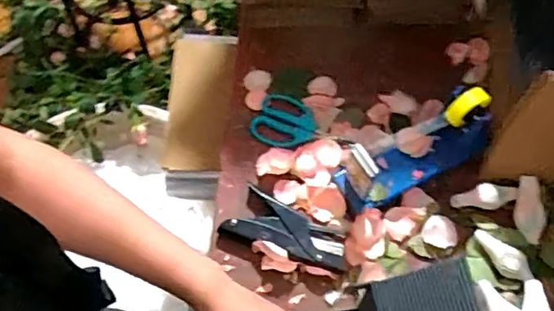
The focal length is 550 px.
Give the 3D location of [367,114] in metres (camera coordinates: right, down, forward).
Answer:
(0.129, -0.059, 0.780)

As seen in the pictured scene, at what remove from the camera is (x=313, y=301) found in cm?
65.8

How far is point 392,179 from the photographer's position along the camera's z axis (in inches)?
27.32

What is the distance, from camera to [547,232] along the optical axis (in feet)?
2.185

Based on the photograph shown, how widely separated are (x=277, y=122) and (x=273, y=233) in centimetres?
16.3

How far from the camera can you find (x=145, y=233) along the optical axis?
50.4 cm

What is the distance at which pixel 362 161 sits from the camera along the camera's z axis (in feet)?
1.993

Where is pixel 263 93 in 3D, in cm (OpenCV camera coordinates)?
(-1.9, -8.7, 77.4)

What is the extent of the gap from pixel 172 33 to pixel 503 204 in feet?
4.675

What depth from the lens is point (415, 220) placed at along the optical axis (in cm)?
69.1

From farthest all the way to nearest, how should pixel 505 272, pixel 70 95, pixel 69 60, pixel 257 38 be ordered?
pixel 69 60
pixel 70 95
pixel 257 38
pixel 505 272

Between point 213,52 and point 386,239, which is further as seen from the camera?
point 213,52

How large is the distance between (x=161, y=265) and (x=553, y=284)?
48.5 cm

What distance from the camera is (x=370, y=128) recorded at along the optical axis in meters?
0.765

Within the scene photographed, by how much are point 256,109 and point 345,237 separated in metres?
0.221

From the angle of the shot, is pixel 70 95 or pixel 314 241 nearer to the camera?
pixel 314 241

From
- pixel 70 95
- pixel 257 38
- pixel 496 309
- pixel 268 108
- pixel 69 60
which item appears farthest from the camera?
pixel 69 60

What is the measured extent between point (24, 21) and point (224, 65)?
4.138 ft

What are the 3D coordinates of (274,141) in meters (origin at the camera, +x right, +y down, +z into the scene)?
(-0.004, -0.018, 0.750)

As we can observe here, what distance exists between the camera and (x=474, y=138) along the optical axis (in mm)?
673

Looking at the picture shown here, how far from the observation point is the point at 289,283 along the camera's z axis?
2.189 ft

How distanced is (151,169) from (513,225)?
3.138 ft
